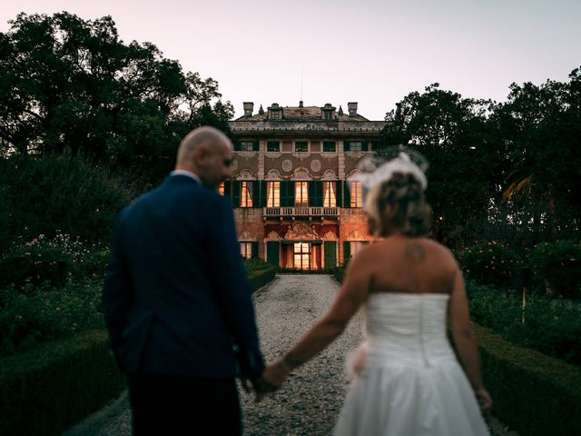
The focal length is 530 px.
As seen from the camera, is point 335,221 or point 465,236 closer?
point 465,236

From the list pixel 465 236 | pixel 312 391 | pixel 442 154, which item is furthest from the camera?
pixel 442 154

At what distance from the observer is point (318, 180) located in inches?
1177

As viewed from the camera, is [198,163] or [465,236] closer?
[198,163]

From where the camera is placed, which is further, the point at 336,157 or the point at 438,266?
the point at 336,157

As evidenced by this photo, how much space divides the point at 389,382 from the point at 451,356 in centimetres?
26

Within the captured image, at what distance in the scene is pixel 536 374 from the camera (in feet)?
11.4

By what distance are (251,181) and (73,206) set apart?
46.7ft

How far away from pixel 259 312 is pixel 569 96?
11.5 metres

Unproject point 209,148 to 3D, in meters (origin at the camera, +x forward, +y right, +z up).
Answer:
(1.93, -0.30, 0.25)

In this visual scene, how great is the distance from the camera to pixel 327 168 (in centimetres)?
3016

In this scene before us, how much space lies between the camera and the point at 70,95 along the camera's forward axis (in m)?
23.6

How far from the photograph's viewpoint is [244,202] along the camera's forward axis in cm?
2986

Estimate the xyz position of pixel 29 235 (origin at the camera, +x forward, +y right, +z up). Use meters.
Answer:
(15.52, -7.64, -0.52)

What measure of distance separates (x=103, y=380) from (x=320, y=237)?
993 inches

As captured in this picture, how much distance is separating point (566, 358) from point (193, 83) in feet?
83.3

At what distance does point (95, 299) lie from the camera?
7.44 m

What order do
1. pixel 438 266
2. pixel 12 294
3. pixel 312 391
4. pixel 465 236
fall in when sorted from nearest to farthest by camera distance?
1. pixel 438 266
2. pixel 312 391
3. pixel 12 294
4. pixel 465 236

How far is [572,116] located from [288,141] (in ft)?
57.8

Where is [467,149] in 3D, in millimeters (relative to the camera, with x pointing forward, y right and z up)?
(23594, 7898, 3050)

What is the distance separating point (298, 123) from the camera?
30.7 m

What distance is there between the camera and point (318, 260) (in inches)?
1174

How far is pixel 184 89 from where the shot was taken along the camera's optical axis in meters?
26.3
